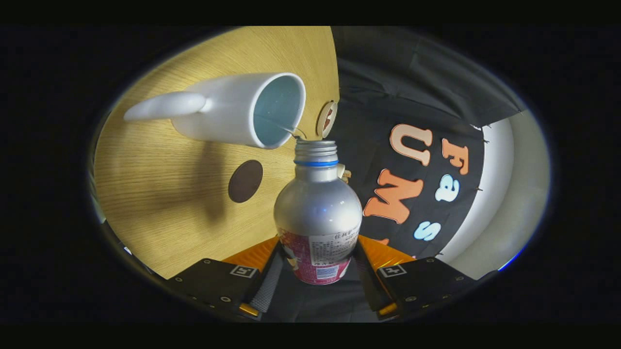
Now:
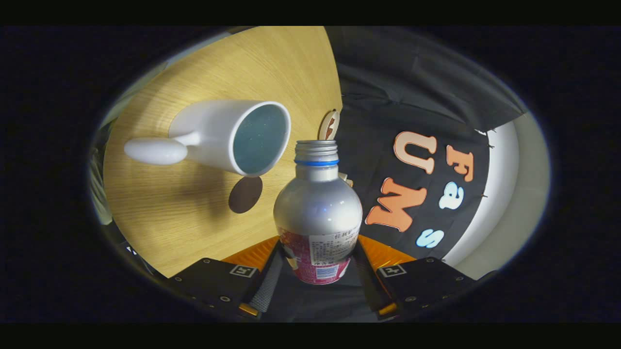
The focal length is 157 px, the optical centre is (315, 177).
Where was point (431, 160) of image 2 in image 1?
[427, 152]
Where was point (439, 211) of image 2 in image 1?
[435, 203]
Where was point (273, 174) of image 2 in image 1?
[274, 161]
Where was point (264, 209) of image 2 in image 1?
[263, 199]
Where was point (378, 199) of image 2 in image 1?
[375, 191]
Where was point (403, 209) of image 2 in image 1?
[400, 201]
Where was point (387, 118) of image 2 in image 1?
[383, 110]
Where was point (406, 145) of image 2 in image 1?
[403, 137]
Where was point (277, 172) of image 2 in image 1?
[278, 159]
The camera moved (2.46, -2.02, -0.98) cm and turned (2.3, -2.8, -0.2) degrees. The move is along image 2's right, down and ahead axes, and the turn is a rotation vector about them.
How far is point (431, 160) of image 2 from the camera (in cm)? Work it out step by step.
Match in image 1: (427, 152)
Lens distortion: too large to triangulate
Depth by eye ≈ 81.2 cm
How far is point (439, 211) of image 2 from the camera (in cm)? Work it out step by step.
Match in image 1: (435, 203)
Lens distortion: too large to triangulate
Depth by eye ≈ 75.2 cm
